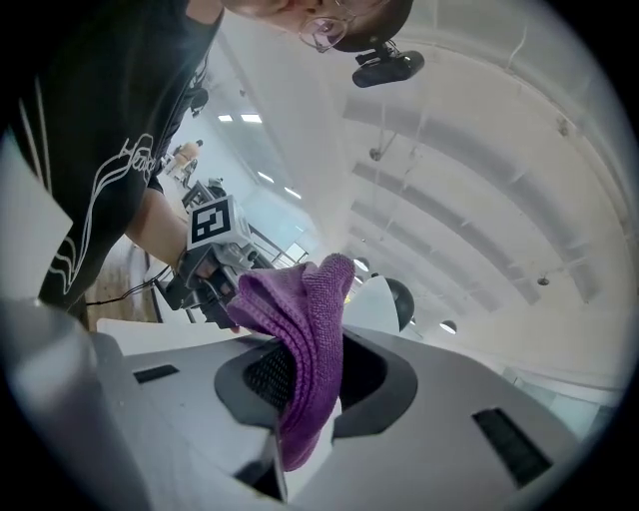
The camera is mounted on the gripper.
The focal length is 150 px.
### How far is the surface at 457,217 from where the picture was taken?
about 2515 millimetres

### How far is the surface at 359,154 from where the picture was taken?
about 3123 millimetres

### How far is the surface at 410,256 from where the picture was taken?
about 4569 millimetres

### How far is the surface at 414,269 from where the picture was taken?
about 4882 millimetres

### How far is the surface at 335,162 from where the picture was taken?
about 3206 millimetres

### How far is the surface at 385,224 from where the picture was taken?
about 4527 millimetres

